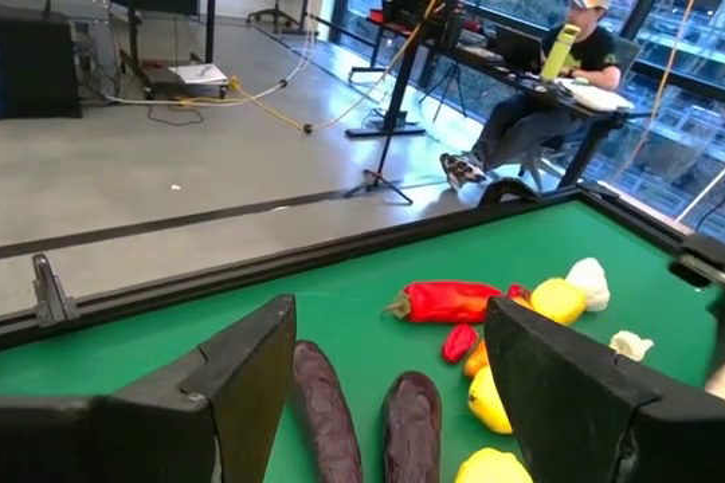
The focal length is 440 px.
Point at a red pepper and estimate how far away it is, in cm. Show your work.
Location: (442, 301)
Edge pixels: (444, 281), (444, 322)
Size in the image = 322 - 281 = 41 px
Actual size ≈ 3.9 cm
Distance from the camera = focal length × actual size / size in the image = 440 × 3.9 / 41 = 41.9 cm
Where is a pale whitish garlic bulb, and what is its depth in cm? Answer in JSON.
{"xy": [630, 344], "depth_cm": 40.6}
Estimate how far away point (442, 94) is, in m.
3.563
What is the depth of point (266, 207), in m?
1.985
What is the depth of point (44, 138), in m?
2.087
